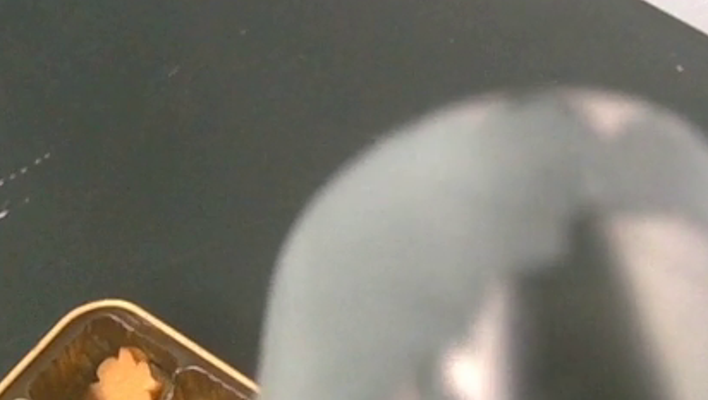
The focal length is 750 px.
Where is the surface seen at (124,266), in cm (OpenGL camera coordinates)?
(-10.9, -3.2, -35.6)

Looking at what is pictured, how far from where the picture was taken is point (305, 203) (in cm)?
38.6

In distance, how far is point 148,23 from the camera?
458 mm

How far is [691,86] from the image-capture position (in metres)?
0.467

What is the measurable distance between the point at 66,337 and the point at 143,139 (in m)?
0.149

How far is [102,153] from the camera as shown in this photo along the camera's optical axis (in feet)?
1.292

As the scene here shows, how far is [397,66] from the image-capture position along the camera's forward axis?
453mm

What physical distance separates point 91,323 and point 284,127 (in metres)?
0.168

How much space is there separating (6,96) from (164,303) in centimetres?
16.2

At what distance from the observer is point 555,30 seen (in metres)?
0.487

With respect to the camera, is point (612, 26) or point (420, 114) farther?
point (612, 26)

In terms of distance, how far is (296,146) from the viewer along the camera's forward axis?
1.340ft

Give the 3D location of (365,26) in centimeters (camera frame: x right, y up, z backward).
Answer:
(0.7, 11.1, -47.2)

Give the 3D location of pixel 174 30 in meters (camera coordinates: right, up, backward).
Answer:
(-0.110, 0.104, -0.455)

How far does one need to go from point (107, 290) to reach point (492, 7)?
1.005 feet

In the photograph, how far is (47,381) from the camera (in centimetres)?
27.6

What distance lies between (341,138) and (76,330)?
18.5 cm

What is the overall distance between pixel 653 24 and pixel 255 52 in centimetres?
27.1

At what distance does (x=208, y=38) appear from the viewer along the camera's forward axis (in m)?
0.454

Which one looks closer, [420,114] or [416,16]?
[420,114]
